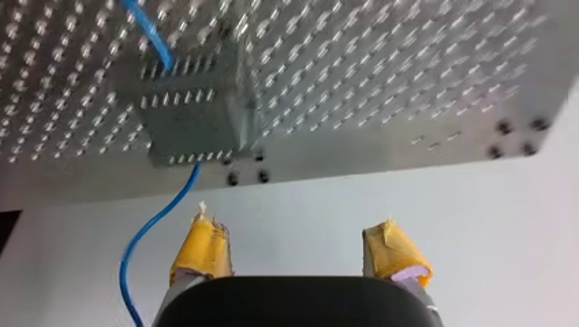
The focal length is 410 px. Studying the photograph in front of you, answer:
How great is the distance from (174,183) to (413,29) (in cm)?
24.7

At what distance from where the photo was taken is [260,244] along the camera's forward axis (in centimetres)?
50.5

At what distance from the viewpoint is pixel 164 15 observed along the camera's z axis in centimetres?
26.3

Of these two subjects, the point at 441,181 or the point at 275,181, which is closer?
the point at 275,181

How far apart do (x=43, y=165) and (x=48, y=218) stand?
171 mm

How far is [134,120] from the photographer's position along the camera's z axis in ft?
1.08

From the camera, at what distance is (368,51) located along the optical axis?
29.1 centimetres

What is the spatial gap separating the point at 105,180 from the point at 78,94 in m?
0.10

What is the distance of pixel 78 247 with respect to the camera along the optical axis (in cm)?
50.7

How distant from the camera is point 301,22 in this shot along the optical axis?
0.27 m

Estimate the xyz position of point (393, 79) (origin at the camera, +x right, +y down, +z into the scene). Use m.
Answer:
(0.077, -0.072, 0.310)

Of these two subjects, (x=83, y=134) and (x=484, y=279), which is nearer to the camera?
(x=83, y=134)

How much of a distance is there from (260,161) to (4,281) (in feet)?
1.31

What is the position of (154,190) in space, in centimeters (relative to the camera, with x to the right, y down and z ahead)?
(-13.1, 1.5, 39.6)

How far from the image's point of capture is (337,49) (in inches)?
11.32

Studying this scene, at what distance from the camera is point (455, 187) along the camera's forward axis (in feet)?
1.67

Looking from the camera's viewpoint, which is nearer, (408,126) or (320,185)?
(408,126)

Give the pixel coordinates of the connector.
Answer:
[194, 111]
